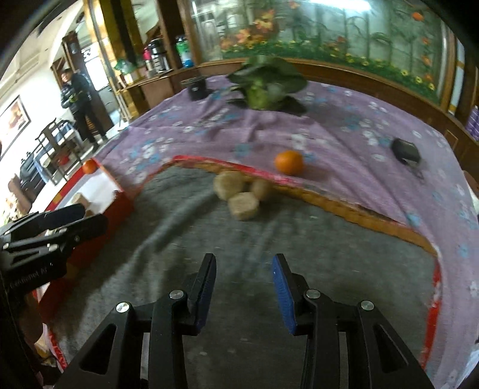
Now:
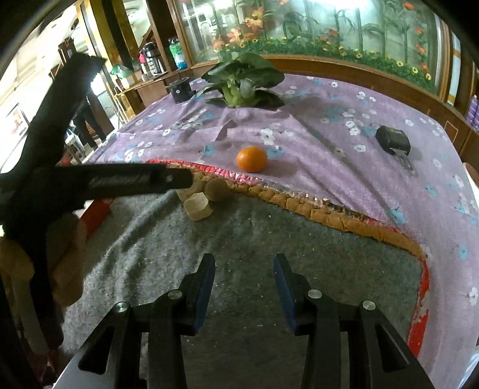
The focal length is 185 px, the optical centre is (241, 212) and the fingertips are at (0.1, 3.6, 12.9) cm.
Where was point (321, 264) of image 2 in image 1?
[359, 258]
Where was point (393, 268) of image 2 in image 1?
[413, 262]
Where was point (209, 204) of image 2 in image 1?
[257, 204]
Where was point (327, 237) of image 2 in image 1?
[363, 236]
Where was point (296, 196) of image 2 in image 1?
[333, 199]
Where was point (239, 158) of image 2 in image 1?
[278, 160]
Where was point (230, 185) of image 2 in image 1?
[272, 186]
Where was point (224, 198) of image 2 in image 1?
[269, 198]
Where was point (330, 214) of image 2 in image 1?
[363, 216]
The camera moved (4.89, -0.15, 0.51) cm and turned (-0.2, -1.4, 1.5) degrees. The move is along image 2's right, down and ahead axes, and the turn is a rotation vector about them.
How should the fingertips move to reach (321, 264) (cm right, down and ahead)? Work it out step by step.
Match in image 1: (359, 258)
Lens distortion: too large to triangulate
Depth ≈ 13.2 cm
Right of the camera ≈ 6.3 cm
Down from the camera ≈ 4.0 cm
From the fingertips = (right, down, depth) - fingertips = (6.3, 4.0, 13.2) - (0.1, 3.6, 12.9) = (6.2, 0.4, 0.3) cm
Is that point where the fingertips would close? no
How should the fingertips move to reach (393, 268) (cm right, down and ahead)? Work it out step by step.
Match in image 1: (413, 262)
Lens distortion: too large to triangulate
Depth ≈ 10.9 cm
Right of the camera ≈ 12.6 cm
Down from the camera ≈ 4.6 cm
From the fingertips = (right, down, depth) - fingertips = (12.6, 4.6, 10.9) - (0.1, 3.6, 12.9) = (12.5, 1.0, -2.0) cm
Is that point where the fingertips would close? no
